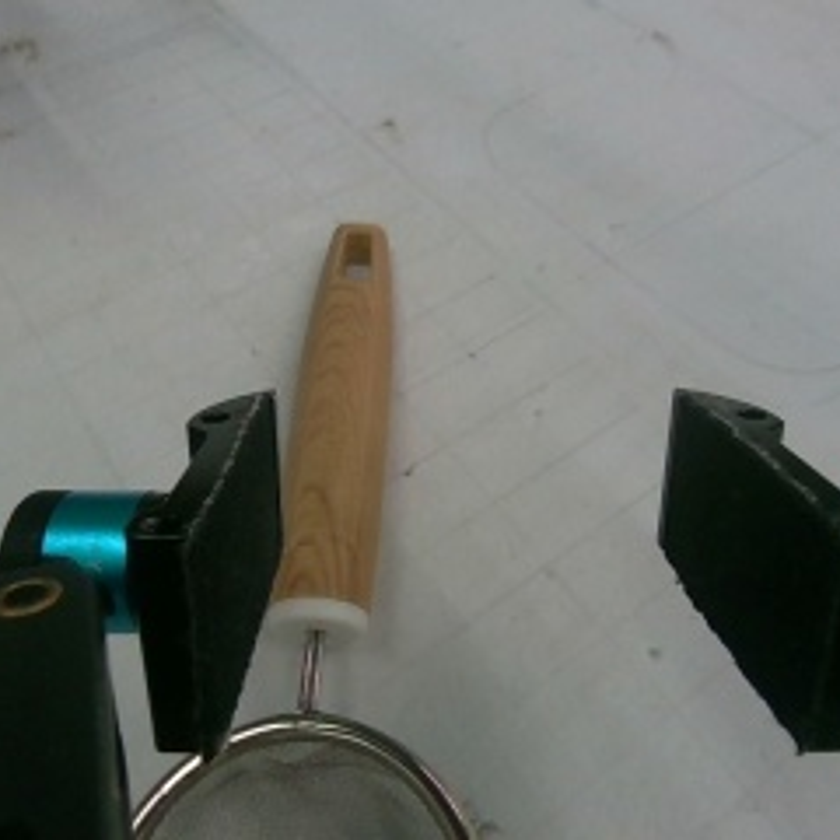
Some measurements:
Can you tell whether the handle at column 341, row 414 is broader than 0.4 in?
yes

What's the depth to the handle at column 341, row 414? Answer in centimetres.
18

